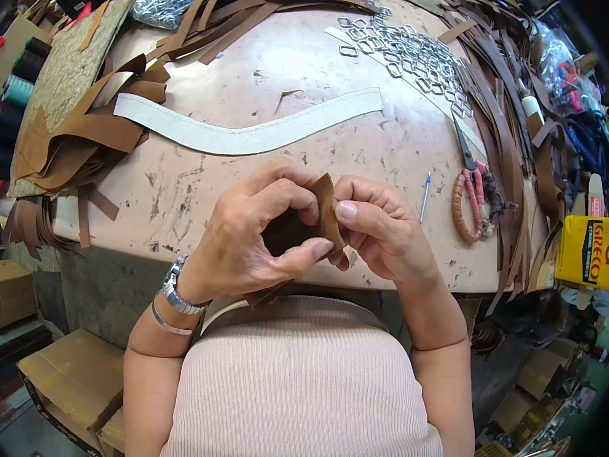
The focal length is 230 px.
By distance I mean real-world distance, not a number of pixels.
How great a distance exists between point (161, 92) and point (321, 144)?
0.675ft

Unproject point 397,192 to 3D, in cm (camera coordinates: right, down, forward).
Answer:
(6.7, -2.6, 15.8)

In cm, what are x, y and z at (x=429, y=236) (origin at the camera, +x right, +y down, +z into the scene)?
(15.8, 0.9, 26.6)

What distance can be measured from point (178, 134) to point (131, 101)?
93 millimetres

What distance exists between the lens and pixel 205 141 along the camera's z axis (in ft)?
0.761

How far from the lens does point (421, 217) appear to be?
0.860ft

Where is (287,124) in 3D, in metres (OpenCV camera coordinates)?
(-0.018, -0.116, 0.242)

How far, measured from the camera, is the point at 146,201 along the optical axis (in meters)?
0.229

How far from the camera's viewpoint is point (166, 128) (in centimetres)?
22.1

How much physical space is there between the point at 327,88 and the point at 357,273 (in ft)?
0.726

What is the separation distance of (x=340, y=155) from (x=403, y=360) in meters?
0.252

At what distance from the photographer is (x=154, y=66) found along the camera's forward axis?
218 millimetres

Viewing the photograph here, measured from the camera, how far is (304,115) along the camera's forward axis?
24.3 centimetres

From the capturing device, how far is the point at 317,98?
246 mm

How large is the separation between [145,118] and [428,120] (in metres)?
0.366

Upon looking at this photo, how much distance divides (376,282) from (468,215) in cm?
16.6

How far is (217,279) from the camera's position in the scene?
149mm

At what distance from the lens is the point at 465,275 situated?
0.275 meters
